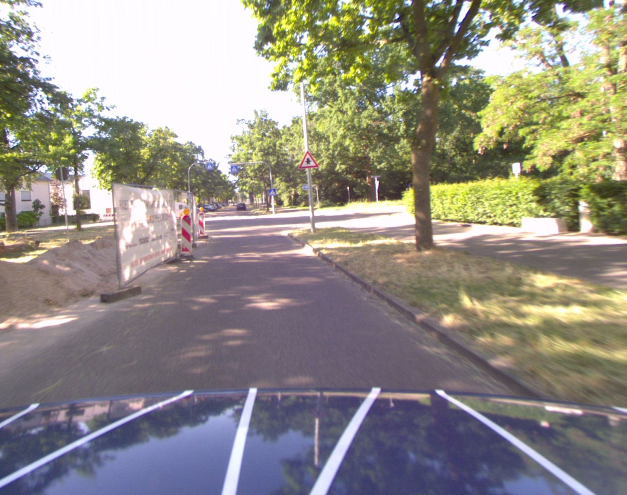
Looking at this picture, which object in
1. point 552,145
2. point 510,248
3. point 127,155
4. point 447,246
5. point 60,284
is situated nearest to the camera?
point 60,284

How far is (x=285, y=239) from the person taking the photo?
1586cm

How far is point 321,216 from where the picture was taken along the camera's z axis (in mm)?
30536

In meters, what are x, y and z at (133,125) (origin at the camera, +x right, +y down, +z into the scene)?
(-14.17, -9.44, 25.65)

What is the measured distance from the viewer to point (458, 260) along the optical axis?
8021 millimetres

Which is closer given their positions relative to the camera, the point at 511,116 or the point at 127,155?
the point at 511,116

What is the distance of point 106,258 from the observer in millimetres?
8689

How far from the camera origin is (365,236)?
45.0 ft

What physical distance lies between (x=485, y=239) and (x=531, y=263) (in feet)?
11.3

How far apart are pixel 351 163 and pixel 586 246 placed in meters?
36.1

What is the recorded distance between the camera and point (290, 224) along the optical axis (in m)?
24.1

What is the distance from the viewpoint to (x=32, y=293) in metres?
5.64

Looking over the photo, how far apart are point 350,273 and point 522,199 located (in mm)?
6913

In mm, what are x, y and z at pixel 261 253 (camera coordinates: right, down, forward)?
(-1814, 169, 11912)

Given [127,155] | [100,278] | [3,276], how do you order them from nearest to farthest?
[3,276], [100,278], [127,155]

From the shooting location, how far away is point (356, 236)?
1385 cm

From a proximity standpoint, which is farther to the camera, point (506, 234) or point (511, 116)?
point (511, 116)

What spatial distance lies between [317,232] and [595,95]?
12.7 metres

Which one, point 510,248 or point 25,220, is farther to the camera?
point 25,220

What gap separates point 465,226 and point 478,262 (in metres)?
6.82

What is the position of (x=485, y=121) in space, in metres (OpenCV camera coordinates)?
(8.33, -6.40, 19.31)

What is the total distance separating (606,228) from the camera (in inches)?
383

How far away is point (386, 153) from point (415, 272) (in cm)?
3250
